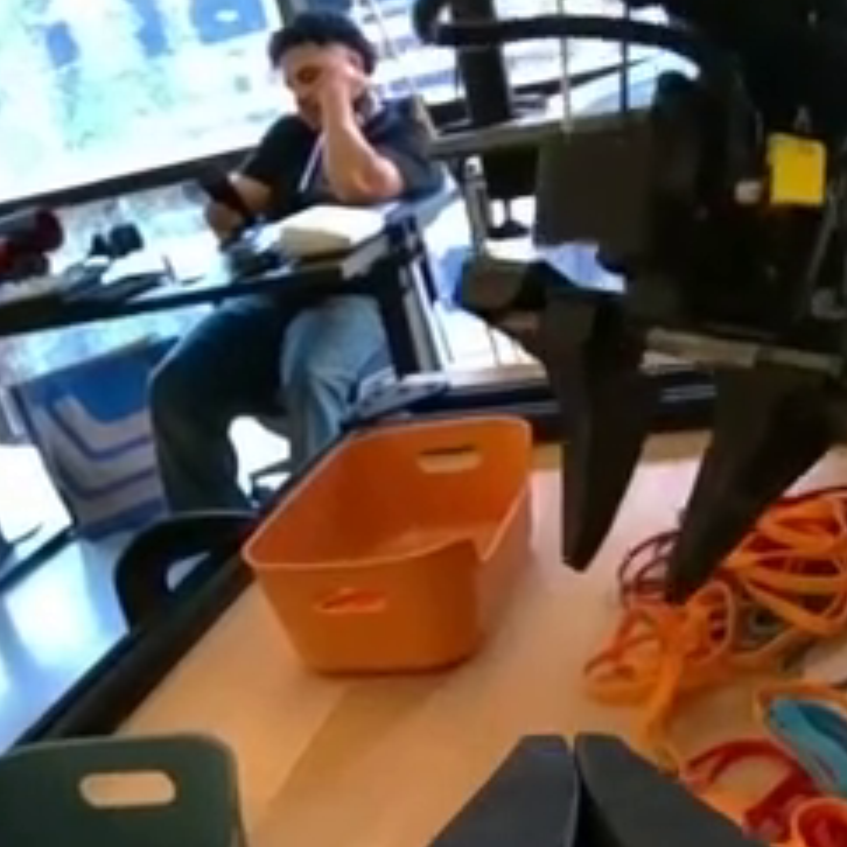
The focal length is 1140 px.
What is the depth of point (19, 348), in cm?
311.9
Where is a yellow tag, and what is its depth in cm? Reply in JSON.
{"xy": [792, 152], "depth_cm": 32.1}
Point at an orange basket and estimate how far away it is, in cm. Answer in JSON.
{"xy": [418, 579], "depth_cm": 45.7}
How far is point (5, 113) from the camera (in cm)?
340.1
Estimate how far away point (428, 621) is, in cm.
46.6
